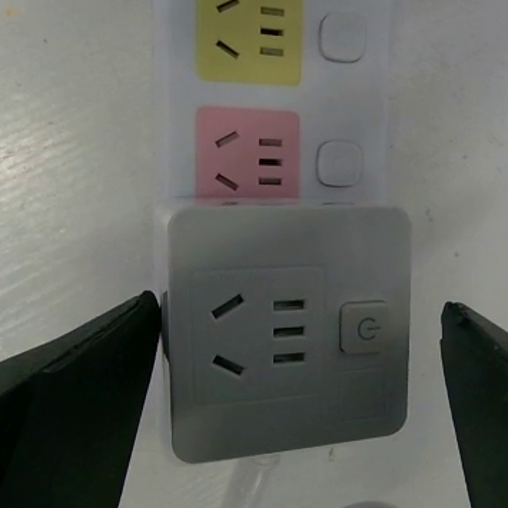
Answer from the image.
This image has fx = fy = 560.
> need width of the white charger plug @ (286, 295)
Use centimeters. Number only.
5.8
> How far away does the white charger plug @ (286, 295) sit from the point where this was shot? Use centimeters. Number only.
12.9
